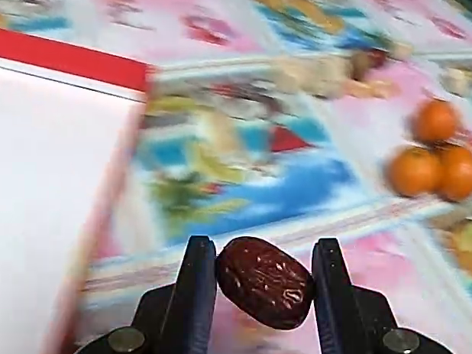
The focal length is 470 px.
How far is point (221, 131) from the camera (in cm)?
27.2
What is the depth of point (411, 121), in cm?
32.5
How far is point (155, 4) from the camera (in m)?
0.364
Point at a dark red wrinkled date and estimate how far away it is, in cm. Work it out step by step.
Location: (262, 279)
Endpoints: (220, 253), (308, 310)
Size in the image = √((308 - 220)² + (310 - 253)²) = 105 px
True size ≈ 2.5 cm
Depth = focal length · true size / size in the image = 470 · 2.5 / 105 = 11.2 cm
